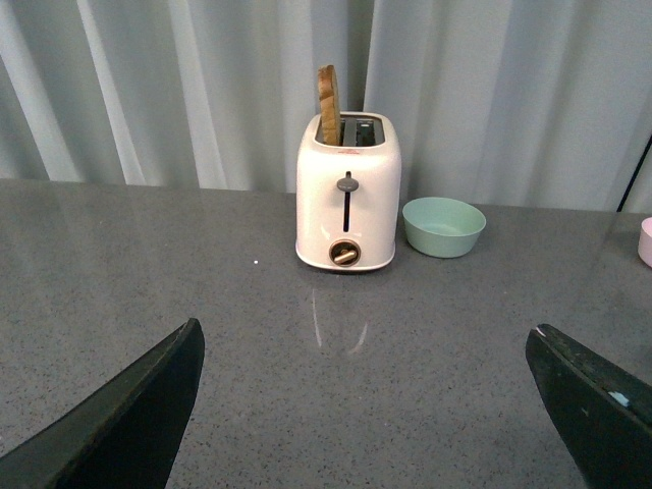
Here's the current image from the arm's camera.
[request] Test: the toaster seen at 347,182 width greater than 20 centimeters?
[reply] no
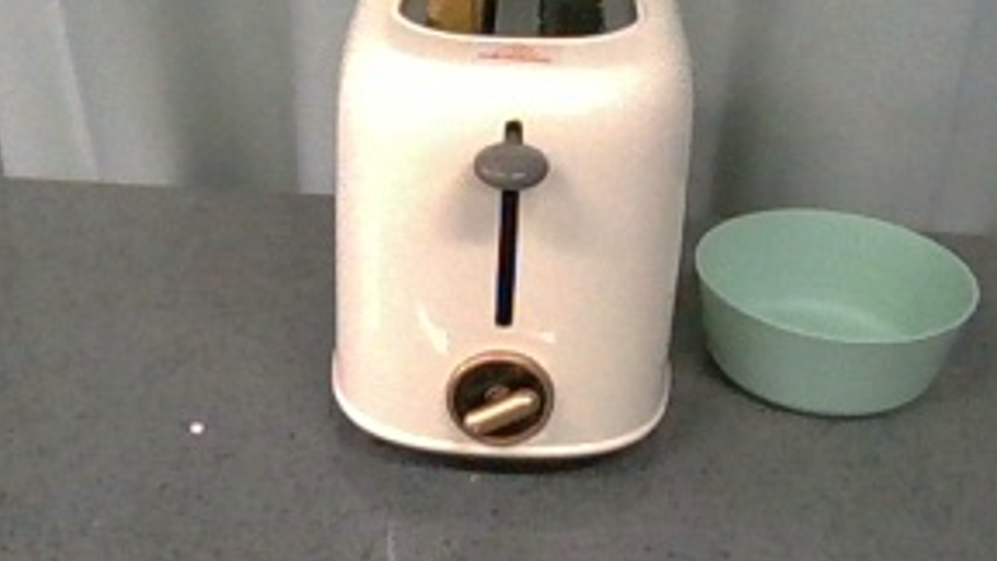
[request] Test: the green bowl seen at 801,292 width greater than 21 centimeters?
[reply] no
